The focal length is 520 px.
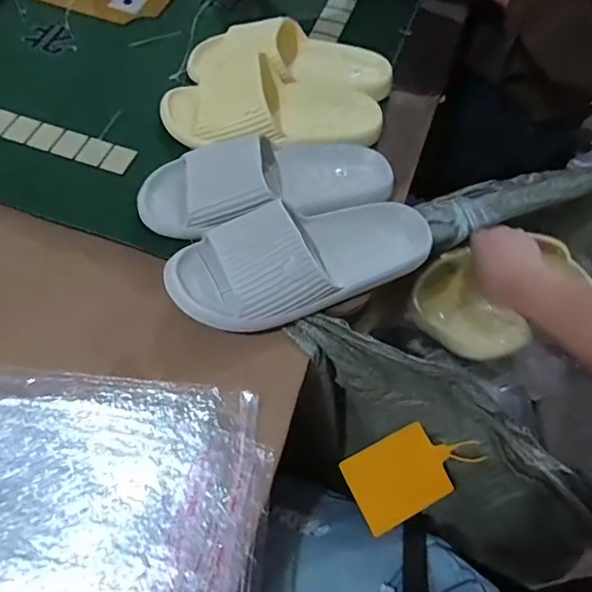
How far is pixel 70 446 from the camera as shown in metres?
0.42

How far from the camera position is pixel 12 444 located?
421mm

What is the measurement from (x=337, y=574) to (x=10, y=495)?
0.32 metres

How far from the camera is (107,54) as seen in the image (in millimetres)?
675

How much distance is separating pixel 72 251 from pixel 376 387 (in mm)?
349

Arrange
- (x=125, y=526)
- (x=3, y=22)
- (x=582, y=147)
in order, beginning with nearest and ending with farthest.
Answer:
(x=125, y=526)
(x=3, y=22)
(x=582, y=147)

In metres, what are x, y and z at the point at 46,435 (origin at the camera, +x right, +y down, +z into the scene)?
(-0.213, 0.119, 0.427)

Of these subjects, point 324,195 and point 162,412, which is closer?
point 162,412

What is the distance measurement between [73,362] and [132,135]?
27.5cm

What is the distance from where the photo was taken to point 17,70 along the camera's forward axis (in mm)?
651

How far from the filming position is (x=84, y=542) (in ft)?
1.29

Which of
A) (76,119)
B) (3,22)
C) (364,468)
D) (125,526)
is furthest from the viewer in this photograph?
(3,22)

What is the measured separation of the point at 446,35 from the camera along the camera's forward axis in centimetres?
78.9

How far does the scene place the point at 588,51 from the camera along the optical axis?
754 millimetres

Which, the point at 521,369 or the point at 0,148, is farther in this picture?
the point at 521,369

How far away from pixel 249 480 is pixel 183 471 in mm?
56

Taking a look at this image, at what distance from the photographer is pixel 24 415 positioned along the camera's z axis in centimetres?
43.6

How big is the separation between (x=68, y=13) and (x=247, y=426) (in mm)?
611

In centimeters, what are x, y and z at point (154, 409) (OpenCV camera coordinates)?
(-12.5, 10.1, 44.6)

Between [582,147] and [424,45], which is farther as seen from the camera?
[582,147]

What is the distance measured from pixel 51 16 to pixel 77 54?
0.259ft

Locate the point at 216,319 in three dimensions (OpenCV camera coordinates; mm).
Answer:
(-73, 22, 469)

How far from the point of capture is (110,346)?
49.4 cm
